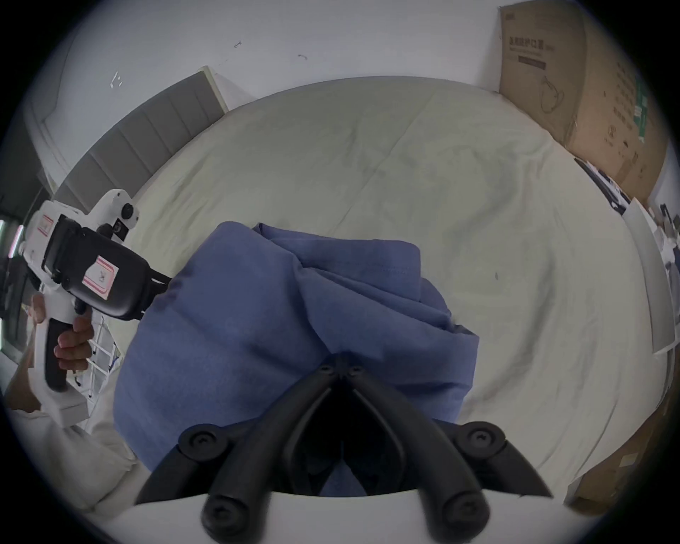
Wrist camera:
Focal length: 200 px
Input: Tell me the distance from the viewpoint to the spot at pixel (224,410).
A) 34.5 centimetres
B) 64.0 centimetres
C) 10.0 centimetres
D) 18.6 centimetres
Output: C
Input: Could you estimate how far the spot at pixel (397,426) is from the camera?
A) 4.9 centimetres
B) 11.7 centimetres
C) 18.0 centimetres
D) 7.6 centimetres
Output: A
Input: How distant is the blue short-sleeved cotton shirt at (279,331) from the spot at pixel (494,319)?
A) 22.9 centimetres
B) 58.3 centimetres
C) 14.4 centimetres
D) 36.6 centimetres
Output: C
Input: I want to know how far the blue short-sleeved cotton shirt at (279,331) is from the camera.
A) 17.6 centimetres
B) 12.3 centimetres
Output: B
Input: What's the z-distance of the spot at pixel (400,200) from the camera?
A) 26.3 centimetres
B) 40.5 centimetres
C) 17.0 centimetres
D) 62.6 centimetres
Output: C
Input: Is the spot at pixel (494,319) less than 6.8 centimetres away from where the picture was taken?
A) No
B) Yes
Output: A
